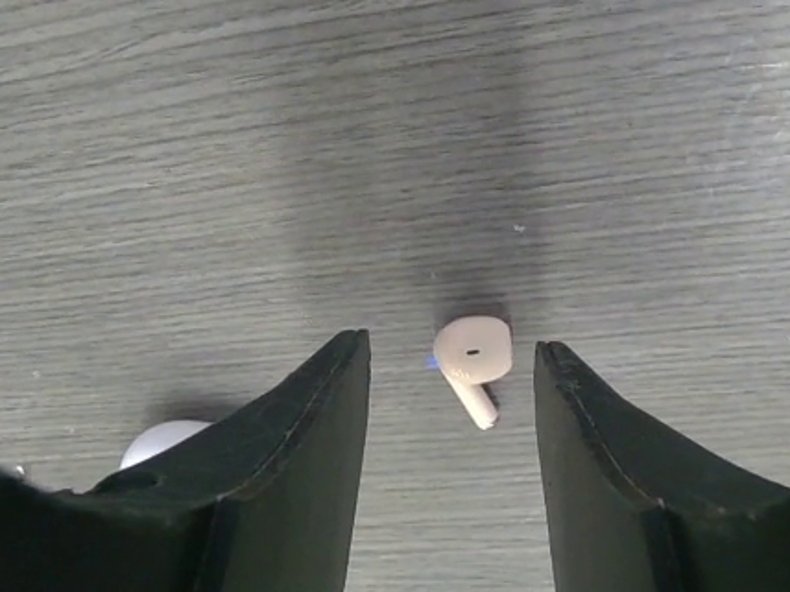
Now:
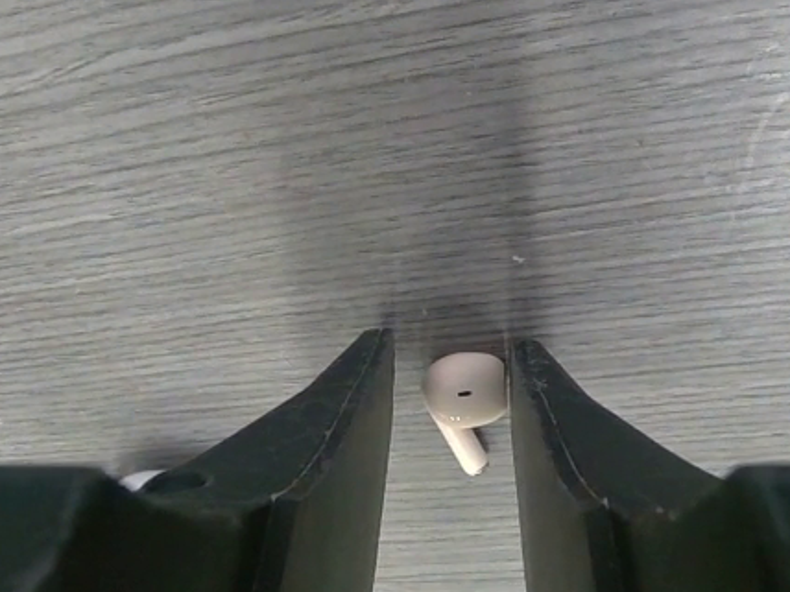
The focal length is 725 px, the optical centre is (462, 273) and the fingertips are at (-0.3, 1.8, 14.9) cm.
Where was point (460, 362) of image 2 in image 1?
[468, 325]
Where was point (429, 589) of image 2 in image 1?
[430, 534]
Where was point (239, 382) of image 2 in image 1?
[261, 339]
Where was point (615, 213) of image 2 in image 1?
[607, 188]
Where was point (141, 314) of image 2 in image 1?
[173, 275]
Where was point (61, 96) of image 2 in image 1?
[108, 74]
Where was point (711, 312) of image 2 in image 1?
[691, 279]
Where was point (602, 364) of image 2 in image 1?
[592, 325]
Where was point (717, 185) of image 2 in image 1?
[697, 164]
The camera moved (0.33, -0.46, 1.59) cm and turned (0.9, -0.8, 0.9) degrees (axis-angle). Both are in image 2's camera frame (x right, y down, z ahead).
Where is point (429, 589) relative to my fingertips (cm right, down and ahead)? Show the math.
Same point in image 1: (430, 534)
Lens distortion: small
Without the rotation = (430, 534) rotated by (-0.9, 0.8, -0.9) degrees = (444, 547)
Disparity in y = 547 - 589 = -42 px
Pixels from centre = 547 - 273 = 274 px
Depth = (focal length * move down - pixels from centre * move ahead) / disparity = (725 * (-0.46) - 274 * 1.59) / (-42) = (-333.5 - 435.66) / (-42) = -769.16 / (-42) = 18.3 cm
Right of the camera = (x - centre x) * depth / focal length = (429 - 462) * 18.3 / 725 = -0.8 cm
Down from the camera = (y - centre y) * depth / focal length = (589 - 273) * 18.3 / 725 = 8.0 cm
Offset = (right, down, depth) - fingertips = (-0.8, 8.0, 18.3) - (-0.3, 1.8, 14.9) = (-0.5, 6.2, 3.4) cm
Is that point where the fingertips would close? no
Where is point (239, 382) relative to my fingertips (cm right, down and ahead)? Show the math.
Same point in image 1: (261, 339)
Lens distortion: small
Without the rotation = (261, 339) rotated by (-0.9, 0.8, -0.9) degrees = (273, 353)
Disparity in x = 273 - 239 = 34 px
Pixels from centre = 273 - 462 = -189 px
Depth = (focal length * move right - pixels from centre * move ahead) / disparity = (725 * 0.33 - (-189) * 1.59) / 34 = (239.25 - (-300.51)) / 34 = 539.76 / 34 = 15.9 cm
Right of the camera = (x - centre x) * depth / focal length = (239 - 462) * 15.9 / 725 = -4.9 cm
Down from the camera = (y - centre y) * depth / focal length = (382 - 273) * 15.9 / 725 = 2.4 cm
Offset = (right, down, depth) - fingertips = (-4.9, 2.4, 15.9) - (-0.3, 1.8, 14.9) = (-4.6, 0.6, 1.0) cm
Is that point where the fingertips would close? maybe
